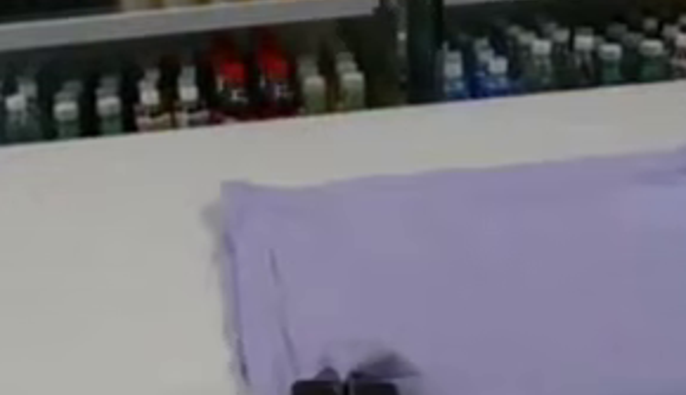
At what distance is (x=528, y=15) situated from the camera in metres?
1.615

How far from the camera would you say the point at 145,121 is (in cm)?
132.8

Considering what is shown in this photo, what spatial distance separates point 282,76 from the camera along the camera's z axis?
135.0cm

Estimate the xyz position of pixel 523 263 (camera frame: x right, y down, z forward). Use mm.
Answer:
(87, 32, 383)

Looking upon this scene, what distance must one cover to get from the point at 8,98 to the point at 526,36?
93.5 centimetres

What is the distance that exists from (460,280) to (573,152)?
0.547 ft

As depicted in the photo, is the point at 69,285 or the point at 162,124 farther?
the point at 162,124

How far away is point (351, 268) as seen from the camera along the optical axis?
1.258 feet

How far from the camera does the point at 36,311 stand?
1.175 feet

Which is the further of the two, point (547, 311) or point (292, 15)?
point (292, 15)

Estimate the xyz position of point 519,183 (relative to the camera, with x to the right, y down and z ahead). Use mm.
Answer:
(101, -8, 456)

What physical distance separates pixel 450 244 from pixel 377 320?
74 mm

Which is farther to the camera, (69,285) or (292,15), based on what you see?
(292,15)

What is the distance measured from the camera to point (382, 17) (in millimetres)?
1319

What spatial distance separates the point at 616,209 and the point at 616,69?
1104 millimetres

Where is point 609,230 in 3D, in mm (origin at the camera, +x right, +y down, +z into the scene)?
(136, 17, 407)

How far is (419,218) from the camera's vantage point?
425mm

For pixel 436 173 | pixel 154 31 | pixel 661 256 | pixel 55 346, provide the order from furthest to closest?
pixel 154 31 → pixel 436 173 → pixel 661 256 → pixel 55 346

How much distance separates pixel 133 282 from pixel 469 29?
52.19 inches

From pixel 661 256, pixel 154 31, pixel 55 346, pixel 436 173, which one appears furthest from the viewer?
pixel 154 31

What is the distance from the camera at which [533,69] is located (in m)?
1.419

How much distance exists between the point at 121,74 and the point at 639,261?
1.264 m

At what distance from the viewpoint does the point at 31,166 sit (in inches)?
19.88
